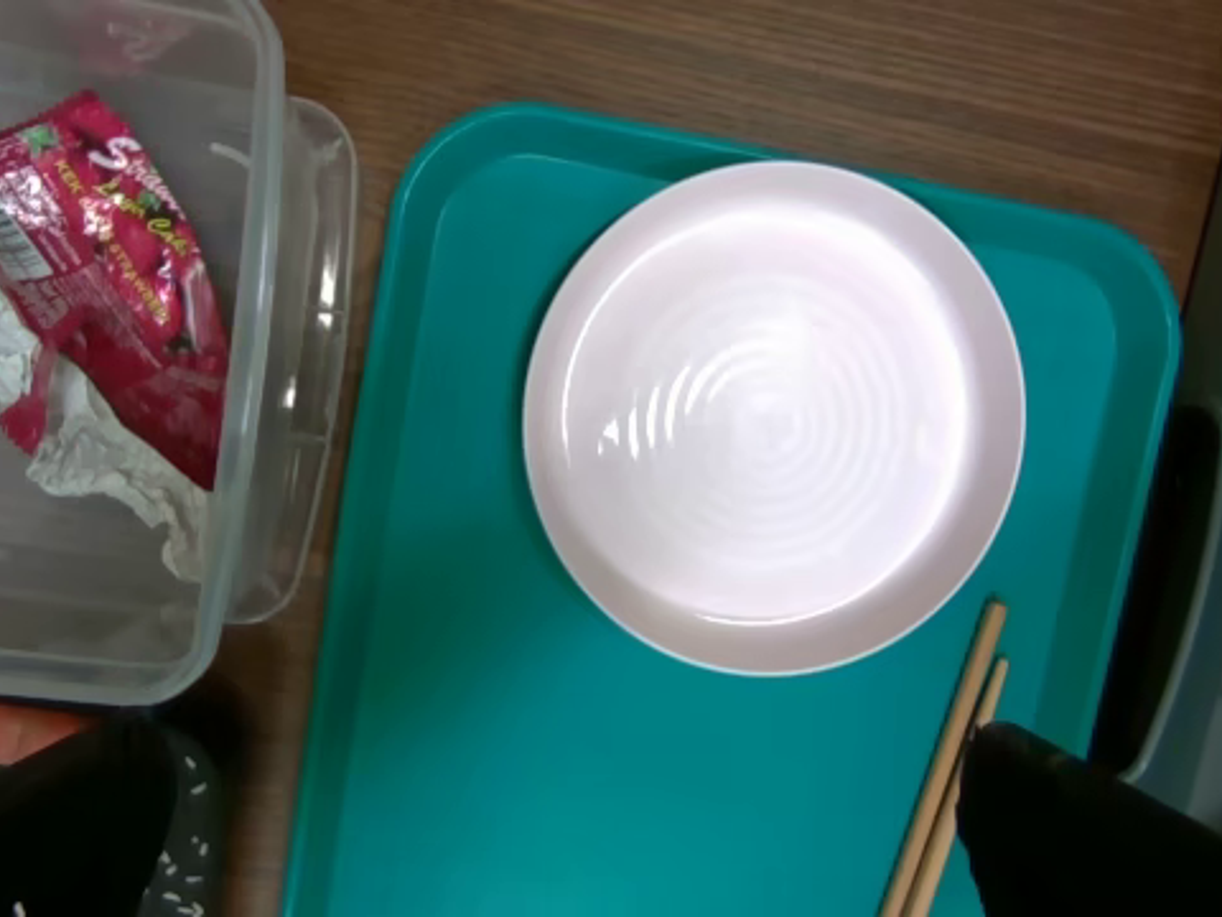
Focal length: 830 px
Compared to 10 centimetres, is the plate near [775, 398] wider? (Y/N) -> Y
Say the depth of the plate near [775, 398]. [cm] Round it. Write numbers in words. -> thirty-two centimetres
